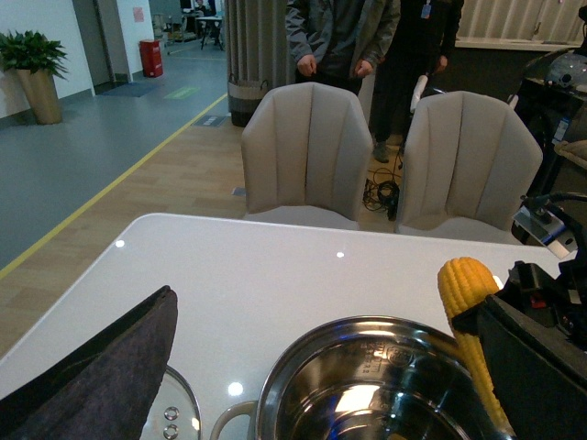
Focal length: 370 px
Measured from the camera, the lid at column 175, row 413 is 438mm away.
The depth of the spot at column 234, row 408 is 357mm.
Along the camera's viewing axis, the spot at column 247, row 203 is 1461mm out.
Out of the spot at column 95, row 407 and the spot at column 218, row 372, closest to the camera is the spot at column 95, row 407.
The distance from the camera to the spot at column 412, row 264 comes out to 714mm.
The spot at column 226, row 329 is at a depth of 561mm.
